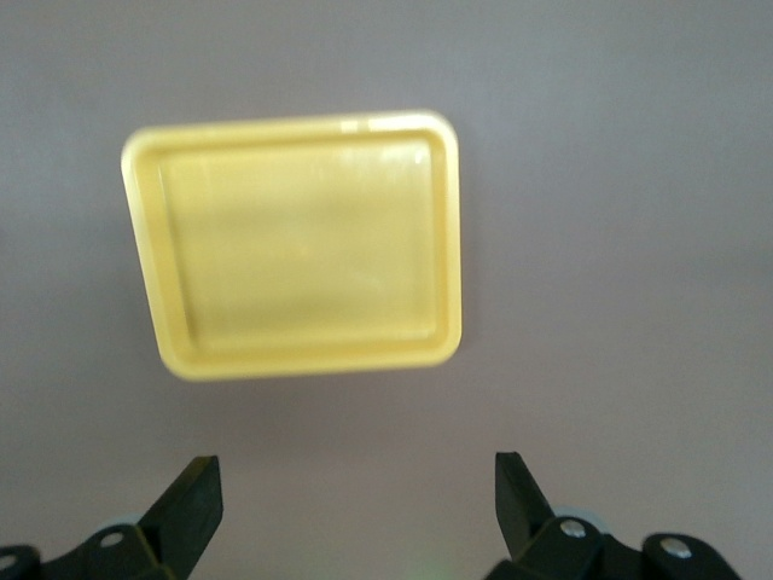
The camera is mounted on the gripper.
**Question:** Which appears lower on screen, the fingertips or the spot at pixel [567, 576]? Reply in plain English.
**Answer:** In the photo, the spot at pixel [567, 576] appears lower than the fingertips.

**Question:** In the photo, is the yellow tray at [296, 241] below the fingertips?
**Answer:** No.

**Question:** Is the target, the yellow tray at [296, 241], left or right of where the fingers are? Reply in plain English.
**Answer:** The lateral correction needed for the yellow tray at [296, 241] is to the left.

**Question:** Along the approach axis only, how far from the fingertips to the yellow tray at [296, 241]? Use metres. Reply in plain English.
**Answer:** The along-axis distance from the fingertips to the yellow tray at [296, 241] works out to 0.358 metres.

